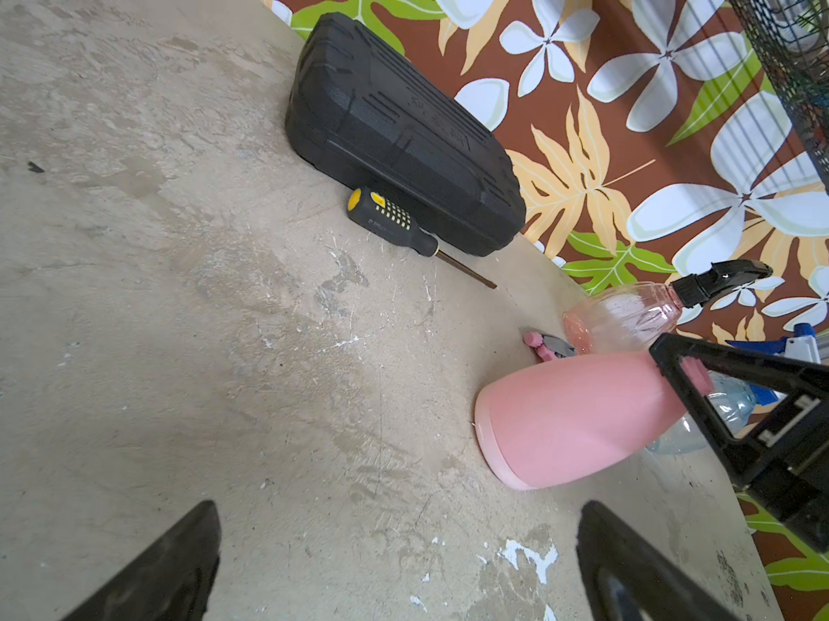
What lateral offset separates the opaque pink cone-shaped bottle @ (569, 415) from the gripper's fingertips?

Right by 0.111 meters.

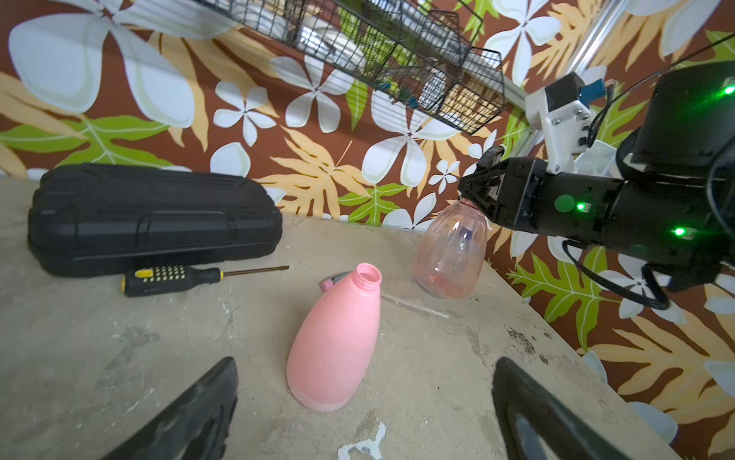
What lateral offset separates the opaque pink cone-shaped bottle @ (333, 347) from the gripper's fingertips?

Left by 0.030 meters.

